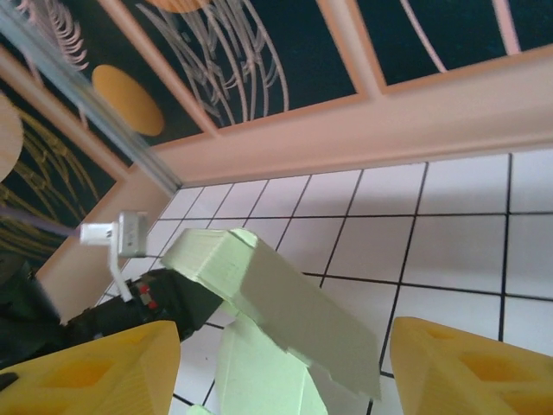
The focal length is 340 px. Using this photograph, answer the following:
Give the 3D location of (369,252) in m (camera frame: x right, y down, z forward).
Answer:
(0.119, 0.054, 0.438)

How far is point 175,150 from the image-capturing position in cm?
80.8

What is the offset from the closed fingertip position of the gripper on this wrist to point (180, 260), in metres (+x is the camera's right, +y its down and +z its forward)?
(-0.075, 0.003, 0.166)

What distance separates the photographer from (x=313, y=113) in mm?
552

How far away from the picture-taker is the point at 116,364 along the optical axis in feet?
0.222

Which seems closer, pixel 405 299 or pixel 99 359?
pixel 99 359

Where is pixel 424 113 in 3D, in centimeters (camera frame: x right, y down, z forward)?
(20.5, -13.4, 46.9)

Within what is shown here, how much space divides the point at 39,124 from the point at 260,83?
0.488 meters

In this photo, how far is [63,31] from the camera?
25.43 inches

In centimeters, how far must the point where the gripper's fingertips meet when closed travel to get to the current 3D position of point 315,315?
15.0

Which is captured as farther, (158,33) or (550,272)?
(158,33)

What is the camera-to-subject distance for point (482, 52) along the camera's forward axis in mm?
382

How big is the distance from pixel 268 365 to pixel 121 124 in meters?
0.713

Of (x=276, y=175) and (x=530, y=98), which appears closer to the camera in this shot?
(x=530, y=98)

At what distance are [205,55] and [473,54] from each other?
1.268 feet

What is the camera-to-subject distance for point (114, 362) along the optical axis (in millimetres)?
68

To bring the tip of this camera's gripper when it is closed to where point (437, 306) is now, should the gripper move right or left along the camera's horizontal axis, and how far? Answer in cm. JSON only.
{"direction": "right", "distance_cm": 16.4}

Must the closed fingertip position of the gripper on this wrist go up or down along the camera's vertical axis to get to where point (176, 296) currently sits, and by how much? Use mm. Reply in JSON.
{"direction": "down", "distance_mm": 41}

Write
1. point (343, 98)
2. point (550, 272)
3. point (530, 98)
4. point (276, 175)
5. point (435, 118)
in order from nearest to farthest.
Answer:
1. point (550, 272)
2. point (530, 98)
3. point (435, 118)
4. point (343, 98)
5. point (276, 175)

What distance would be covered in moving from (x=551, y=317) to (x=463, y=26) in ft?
1.007

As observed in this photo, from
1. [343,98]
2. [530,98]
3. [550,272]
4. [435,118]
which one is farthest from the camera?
[343,98]

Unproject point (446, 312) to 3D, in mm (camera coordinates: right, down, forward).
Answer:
(171, 102, 341)

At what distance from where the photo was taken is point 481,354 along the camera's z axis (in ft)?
0.228

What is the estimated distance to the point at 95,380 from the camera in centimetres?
7.2

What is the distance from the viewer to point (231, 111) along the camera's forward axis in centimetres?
62.7

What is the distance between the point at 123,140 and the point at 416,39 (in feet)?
2.212

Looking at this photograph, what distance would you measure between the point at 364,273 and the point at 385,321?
0.225ft
